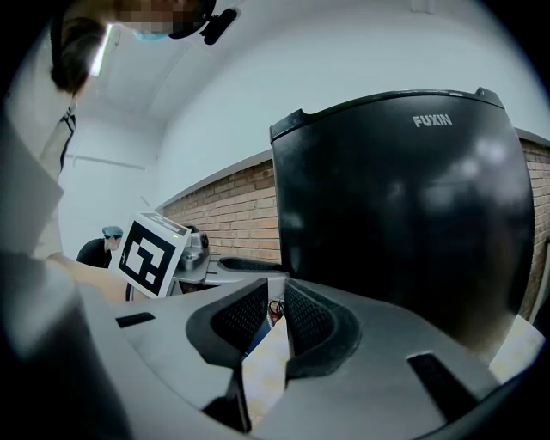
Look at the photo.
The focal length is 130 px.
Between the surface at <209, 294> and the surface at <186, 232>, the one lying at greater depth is the surface at <186, 232>.
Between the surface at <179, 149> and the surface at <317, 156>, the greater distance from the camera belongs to the surface at <179, 149>.
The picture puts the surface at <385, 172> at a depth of 104 millimeters.
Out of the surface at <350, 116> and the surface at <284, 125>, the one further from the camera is the surface at <284, 125>.
